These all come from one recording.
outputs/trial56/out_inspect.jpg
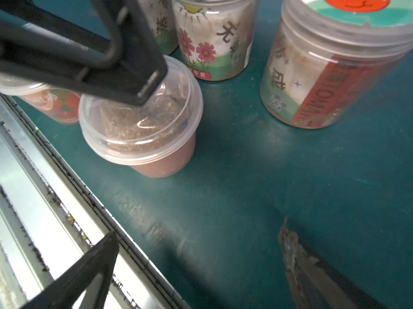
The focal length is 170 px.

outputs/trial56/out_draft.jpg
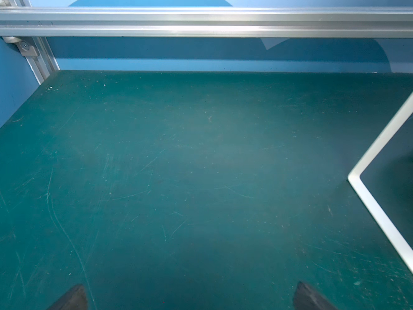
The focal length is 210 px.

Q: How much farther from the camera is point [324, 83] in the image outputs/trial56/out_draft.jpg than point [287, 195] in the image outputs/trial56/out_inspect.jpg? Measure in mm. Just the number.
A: 213
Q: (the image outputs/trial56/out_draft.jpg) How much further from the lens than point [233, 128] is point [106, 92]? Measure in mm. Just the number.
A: 51
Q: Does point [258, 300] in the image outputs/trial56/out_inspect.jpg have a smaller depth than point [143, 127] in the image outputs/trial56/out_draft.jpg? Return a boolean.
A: true
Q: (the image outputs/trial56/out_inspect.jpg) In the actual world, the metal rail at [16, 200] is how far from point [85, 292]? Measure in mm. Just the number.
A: 140
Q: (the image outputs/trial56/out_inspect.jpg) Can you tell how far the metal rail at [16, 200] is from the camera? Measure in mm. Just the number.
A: 153
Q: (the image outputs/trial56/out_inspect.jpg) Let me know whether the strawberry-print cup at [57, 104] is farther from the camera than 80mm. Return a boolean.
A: true
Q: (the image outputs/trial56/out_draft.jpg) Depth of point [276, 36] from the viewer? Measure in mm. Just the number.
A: 329
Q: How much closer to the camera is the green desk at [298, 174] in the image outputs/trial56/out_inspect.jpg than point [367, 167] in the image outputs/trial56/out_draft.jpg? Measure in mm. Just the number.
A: 52
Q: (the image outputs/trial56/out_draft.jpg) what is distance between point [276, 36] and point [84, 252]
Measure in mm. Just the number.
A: 358
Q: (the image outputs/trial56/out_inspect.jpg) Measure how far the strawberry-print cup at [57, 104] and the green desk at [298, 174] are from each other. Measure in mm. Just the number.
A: 226
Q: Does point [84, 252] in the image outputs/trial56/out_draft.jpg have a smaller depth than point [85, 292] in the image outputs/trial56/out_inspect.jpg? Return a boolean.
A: false
